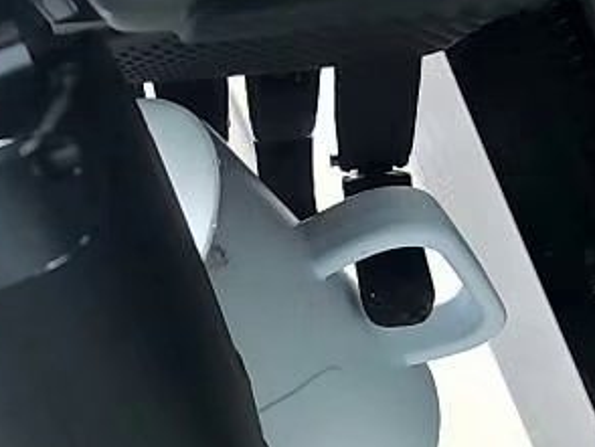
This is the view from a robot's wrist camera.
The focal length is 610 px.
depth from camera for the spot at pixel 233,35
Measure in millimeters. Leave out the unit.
66
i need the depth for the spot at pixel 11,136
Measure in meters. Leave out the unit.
0.062
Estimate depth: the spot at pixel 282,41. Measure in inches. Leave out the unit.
3.2
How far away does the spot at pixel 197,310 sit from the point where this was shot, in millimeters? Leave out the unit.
78
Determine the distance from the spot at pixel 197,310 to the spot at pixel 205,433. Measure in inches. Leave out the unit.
0.7
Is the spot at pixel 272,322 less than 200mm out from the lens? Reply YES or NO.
YES.
